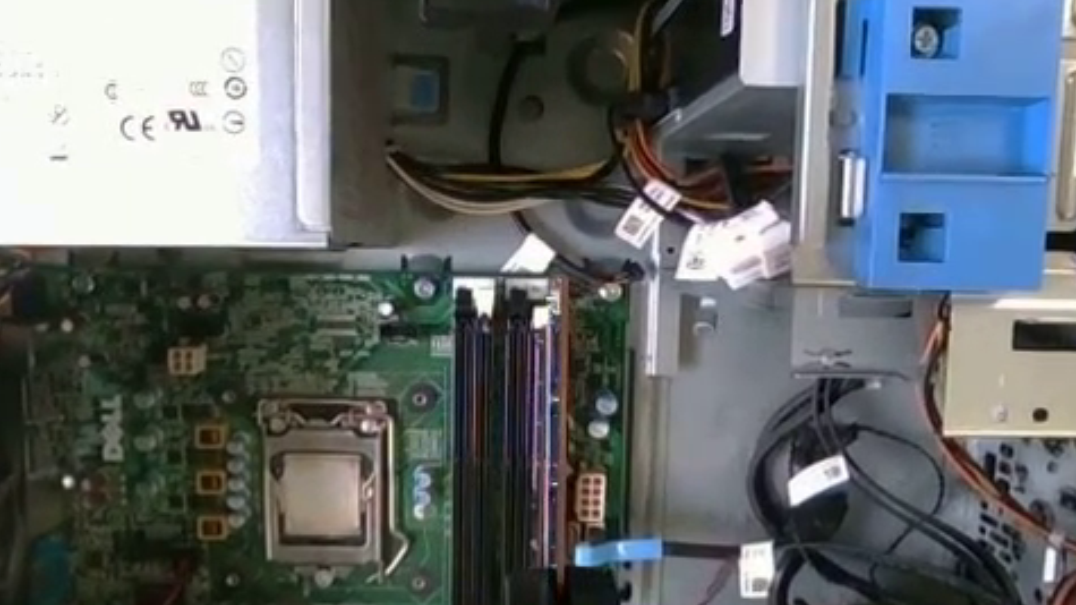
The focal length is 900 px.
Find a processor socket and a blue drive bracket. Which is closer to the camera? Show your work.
Processor socket: at (325, 497), depth ≈ 35.2 cm
Blue drive bracket: at (948, 91), depth ≈ 19.0 cm
Compare the depths: 19.0 < 35.2
Closer: blue drive bracket
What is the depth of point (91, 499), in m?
0.357
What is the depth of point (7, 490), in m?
0.299
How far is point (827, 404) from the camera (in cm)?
34.7
